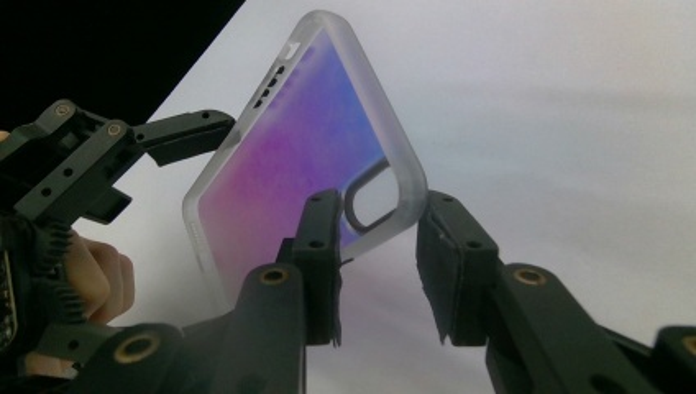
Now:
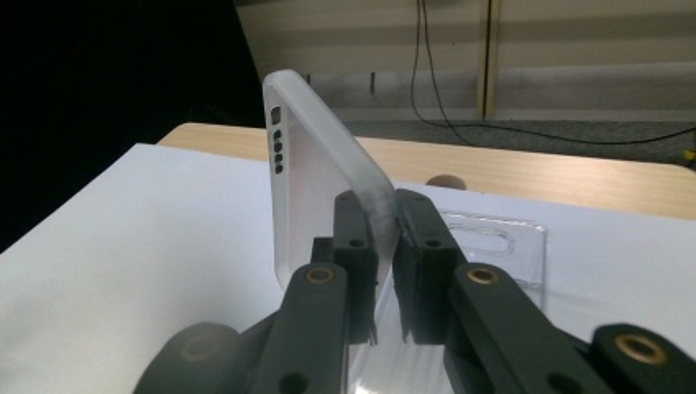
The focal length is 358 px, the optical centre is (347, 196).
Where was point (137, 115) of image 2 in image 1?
out of view
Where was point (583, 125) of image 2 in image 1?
out of view
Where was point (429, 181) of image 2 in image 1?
out of view
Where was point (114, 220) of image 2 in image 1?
[274, 46]
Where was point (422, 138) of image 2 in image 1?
out of view
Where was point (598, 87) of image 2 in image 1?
out of view
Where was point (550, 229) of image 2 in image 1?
out of view
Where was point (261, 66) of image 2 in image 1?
out of view
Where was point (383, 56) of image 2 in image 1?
out of view
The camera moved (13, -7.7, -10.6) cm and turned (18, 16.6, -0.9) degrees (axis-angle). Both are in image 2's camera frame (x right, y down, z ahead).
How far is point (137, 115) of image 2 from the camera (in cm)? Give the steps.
Same point in image 1: out of view, so can't triangulate
Depth by eye ≈ 113.2 cm
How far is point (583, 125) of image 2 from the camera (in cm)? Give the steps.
Same point in image 1: out of view, so can't triangulate
Depth by eye ≈ 145.4 cm
